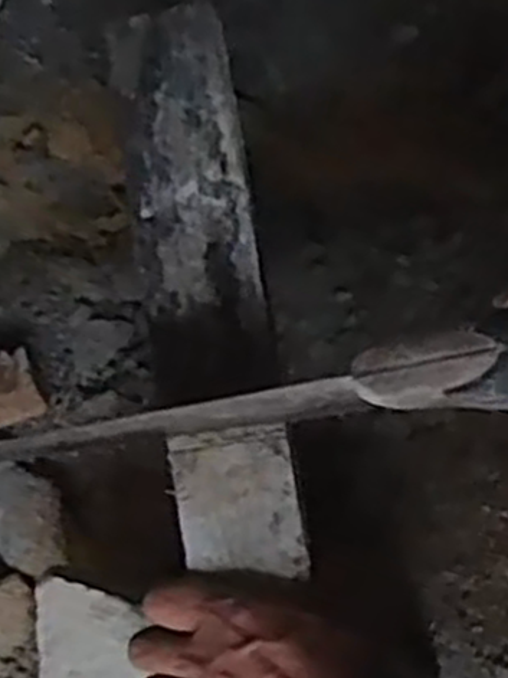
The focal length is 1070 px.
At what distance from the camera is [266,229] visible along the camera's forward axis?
670 mm

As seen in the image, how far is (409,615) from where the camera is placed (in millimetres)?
583

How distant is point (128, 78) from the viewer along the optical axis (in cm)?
51.3

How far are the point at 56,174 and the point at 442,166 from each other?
0.790ft

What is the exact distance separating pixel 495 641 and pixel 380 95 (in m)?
0.341

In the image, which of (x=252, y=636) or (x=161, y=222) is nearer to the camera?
(x=252, y=636)

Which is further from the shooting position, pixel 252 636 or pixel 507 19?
pixel 507 19

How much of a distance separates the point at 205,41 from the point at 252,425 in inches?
6.92

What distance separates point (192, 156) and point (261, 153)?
18.3cm

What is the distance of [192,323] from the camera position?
492 mm

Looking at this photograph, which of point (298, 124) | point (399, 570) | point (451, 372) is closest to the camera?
point (451, 372)

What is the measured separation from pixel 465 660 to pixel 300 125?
0.340 metres

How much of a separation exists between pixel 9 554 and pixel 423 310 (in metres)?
0.291

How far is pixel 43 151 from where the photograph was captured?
2.273ft

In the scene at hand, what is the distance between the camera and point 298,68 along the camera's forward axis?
0.698m

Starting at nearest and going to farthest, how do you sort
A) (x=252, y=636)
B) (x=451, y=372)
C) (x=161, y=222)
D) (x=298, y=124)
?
1. (x=451, y=372)
2. (x=252, y=636)
3. (x=161, y=222)
4. (x=298, y=124)

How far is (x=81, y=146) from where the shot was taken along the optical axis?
698 mm

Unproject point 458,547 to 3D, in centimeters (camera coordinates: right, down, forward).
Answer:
(11.6, 11.8, 59.6)

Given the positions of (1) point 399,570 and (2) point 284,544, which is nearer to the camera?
(2) point 284,544

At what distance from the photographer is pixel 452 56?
2.254 ft

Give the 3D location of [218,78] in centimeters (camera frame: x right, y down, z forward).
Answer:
(-1.6, -11.7, 50.5)

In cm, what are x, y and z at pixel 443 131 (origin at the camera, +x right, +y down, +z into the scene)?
(11.8, -12.7, 67.6)

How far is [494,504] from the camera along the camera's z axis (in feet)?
1.986
